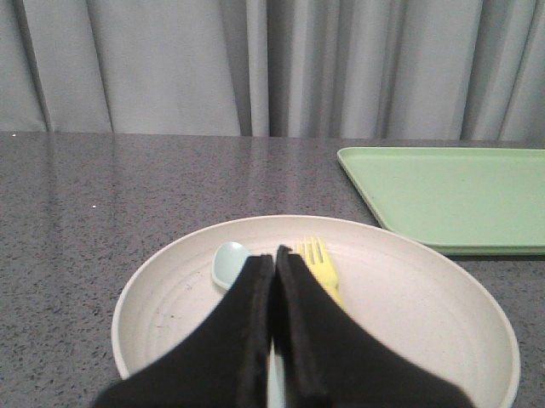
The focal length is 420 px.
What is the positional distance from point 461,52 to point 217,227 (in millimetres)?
508

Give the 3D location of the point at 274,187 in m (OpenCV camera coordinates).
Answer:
(0.002, 0.002, 0.449)

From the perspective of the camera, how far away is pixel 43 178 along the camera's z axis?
45.5 centimetres

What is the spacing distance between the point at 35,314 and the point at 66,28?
1.505 ft

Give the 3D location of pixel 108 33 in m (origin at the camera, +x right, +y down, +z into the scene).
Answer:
(-0.231, -0.213, 0.590)

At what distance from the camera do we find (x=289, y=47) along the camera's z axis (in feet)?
2.059

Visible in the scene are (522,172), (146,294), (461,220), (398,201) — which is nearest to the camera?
(146,294)

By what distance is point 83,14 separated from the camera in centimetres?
57.2

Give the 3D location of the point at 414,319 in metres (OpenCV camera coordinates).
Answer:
(0.082, 0.078, 0.245)

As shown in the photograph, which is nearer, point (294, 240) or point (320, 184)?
point (294, 240)

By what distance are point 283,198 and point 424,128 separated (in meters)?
0.356

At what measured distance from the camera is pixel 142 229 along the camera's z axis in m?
0.349

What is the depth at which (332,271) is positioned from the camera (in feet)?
0.907

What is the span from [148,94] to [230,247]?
0.406 meters

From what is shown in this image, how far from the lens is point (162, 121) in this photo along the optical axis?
0.639 m

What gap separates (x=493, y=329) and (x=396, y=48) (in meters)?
0.529

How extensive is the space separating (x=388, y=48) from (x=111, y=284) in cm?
53.8

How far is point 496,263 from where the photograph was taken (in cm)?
31.5

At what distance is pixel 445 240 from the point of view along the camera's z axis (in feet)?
1.128

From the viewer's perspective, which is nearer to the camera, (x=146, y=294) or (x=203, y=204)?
(x=146, y=294)

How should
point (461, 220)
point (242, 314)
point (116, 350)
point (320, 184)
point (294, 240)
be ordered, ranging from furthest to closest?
point (320, 184), point (461, 220), point (294, 240), point (116, 350), point (242, 314)

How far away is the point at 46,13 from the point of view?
0.562m

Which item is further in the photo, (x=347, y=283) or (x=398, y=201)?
(x=398, y=201)
